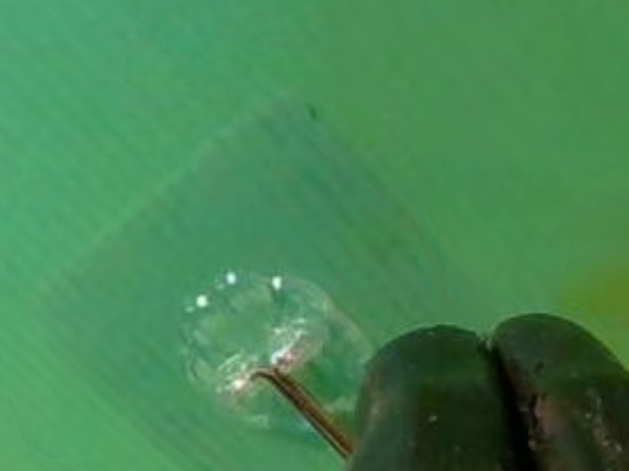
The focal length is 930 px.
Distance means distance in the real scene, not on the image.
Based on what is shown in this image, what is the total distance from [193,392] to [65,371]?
0.02 metres

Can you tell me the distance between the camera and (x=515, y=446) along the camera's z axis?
7.4cm

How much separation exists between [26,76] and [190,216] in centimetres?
2.6

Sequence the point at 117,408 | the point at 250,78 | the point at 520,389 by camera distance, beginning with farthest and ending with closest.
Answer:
1. the point at 117,408
2. the point at 250,78
3. the point at 520,389

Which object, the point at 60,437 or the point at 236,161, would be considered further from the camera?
the point at 60,437

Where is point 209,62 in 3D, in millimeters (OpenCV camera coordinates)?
(-12, -21, 114)

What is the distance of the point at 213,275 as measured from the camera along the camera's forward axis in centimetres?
12.9

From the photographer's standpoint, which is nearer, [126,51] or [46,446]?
[126,51]

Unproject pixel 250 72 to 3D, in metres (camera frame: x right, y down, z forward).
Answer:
(-0.007, -0.020, 0.113)

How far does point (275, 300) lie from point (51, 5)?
0.05 m

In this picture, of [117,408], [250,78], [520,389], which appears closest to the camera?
[520,389]

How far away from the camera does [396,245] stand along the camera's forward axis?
12.1cm

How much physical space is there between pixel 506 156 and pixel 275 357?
4.5 cm

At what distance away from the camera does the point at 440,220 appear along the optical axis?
0.12 meters

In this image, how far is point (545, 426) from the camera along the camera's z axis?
0.07 meters

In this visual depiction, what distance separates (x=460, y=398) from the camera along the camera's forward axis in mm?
74

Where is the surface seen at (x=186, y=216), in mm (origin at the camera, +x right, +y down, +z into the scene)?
(-17, -3, 125)

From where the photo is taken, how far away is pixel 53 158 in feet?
0.41

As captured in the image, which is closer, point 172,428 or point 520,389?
point 520,389

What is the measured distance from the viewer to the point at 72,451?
153 millimetres

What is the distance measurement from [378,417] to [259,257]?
53mm

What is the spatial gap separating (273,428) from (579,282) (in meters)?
0.05

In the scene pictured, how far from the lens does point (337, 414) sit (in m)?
0.14
